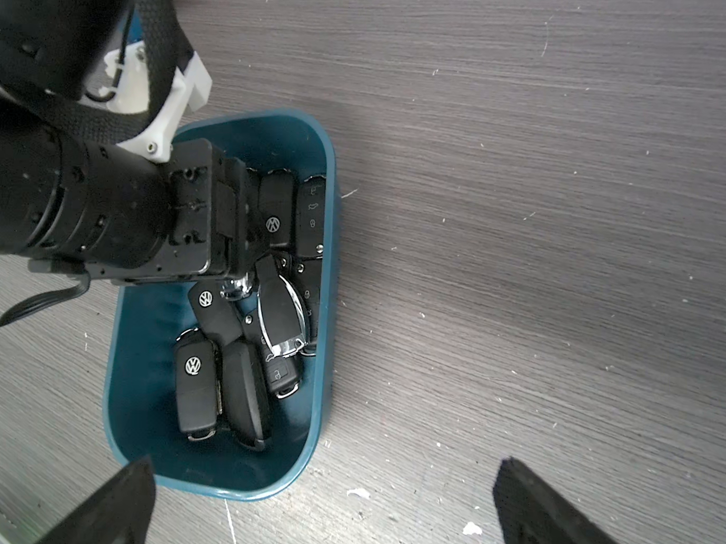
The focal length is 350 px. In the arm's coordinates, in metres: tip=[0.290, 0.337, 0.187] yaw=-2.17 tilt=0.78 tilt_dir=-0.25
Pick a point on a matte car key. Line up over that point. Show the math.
Matte car key: at (215, 312)
Spot straight below the gripper: (416, 414)
Error right in the image ≈ -0.154 m
Error up in the image ≈ 0.069 m
Image right, in the arm's axes = (cos(yaw), sin(yaw)) = (cos(-2.17), sin(-2.17)) = (-0.564, -0.826)
Image up, in the arm's axes = (-sin(yaw), cos(yaw)) = (0.826, -0.564)
Move = error right * image right + error up * image up = -0.154 * (-0.564, -0.826) + 0.069 * (0.826, -0.564) = (0.144, 0.088) m
Goal = tip + move = (0.290, 0.337) + (0.144, 0.088) = (0.434, 0.425) m
Distance to move = sqrt(0.144^2 + 0.088^2) = 0.169 m
Lined up before moving (within 0.02 m)? 0.169 >= 0.02, so no
